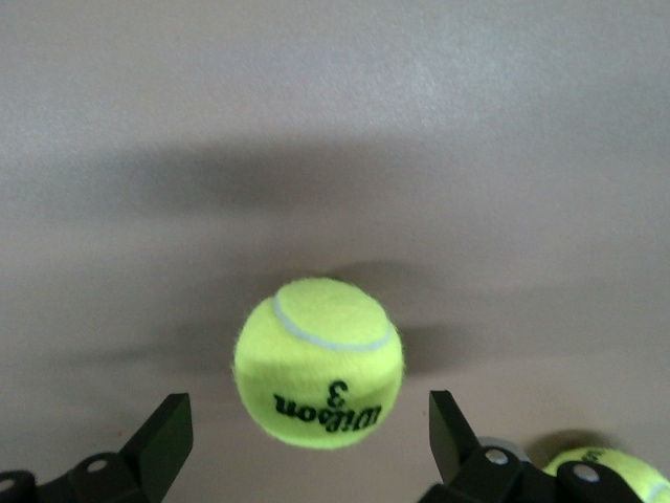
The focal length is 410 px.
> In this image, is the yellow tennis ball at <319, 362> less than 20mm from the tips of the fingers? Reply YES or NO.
NO
